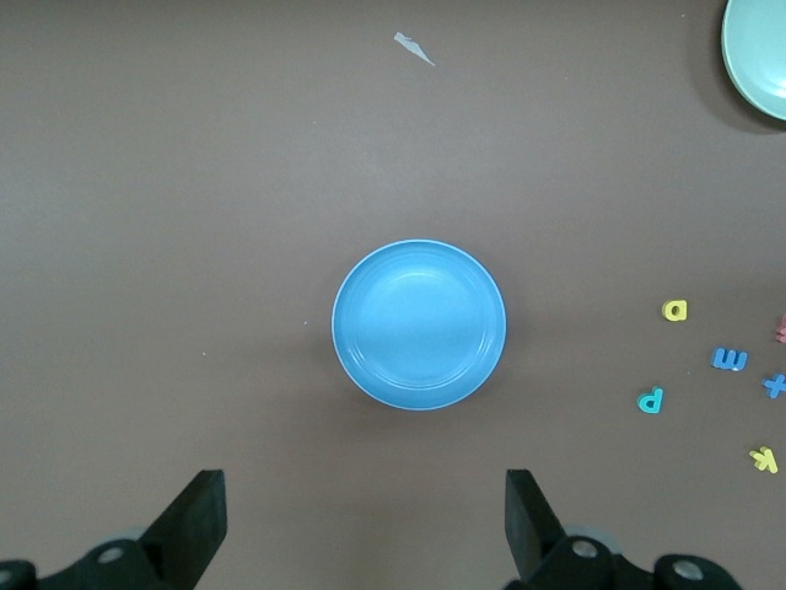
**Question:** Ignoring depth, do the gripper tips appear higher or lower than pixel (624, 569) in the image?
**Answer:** higher

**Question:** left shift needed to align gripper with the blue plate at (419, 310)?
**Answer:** no

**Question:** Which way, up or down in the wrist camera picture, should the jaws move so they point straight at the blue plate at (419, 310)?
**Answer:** up

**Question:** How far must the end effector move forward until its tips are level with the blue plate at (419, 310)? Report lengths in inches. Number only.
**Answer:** 15.5

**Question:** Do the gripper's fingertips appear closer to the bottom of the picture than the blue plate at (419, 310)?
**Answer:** yes

